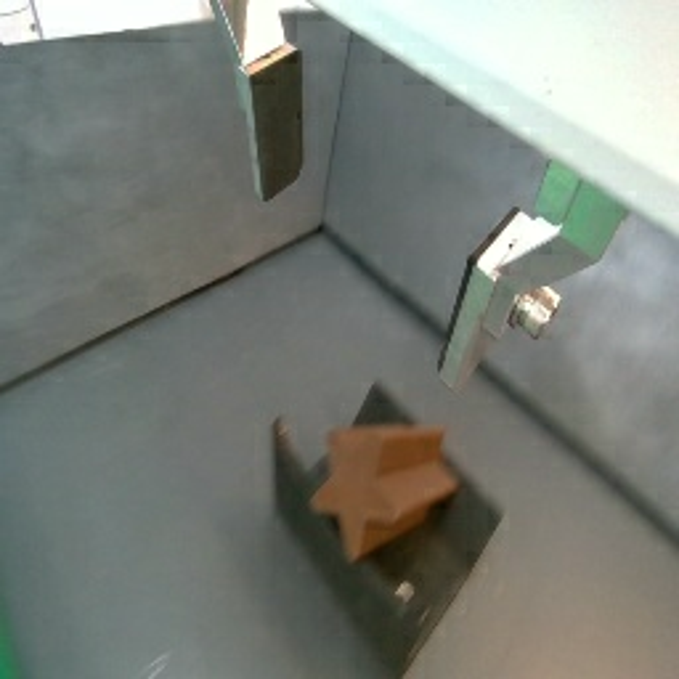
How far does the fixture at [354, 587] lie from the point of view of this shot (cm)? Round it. ~24 cm
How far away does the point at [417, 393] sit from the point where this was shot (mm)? ~387 mm
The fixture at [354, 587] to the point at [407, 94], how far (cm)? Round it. ~43 cm
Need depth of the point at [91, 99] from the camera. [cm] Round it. ~39 cm
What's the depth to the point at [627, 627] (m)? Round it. ~0.28 m
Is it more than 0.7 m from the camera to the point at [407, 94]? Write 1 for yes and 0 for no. 0
